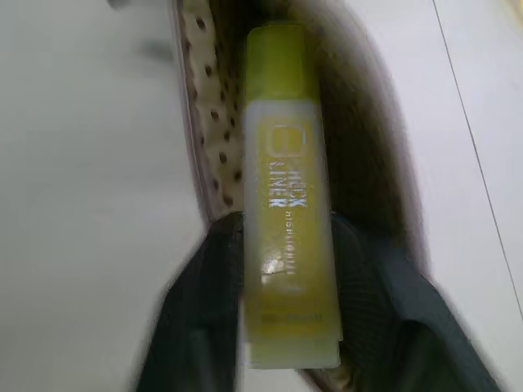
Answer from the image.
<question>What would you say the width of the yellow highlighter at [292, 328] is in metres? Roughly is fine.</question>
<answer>0.02</answer>
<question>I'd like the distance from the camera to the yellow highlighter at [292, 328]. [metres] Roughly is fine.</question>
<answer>0.08</answer>
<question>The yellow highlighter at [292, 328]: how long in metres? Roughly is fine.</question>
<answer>0.10</answer>
